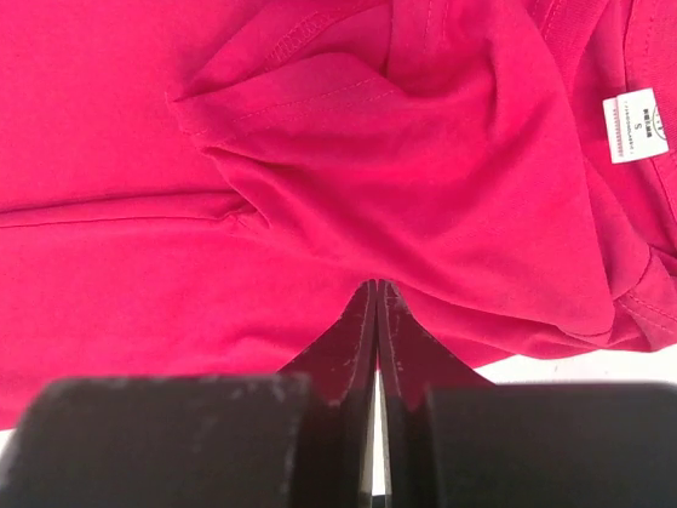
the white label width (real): 2.2 cm
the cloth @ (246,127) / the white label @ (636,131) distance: 16.7 cm
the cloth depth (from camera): 19.9 cm
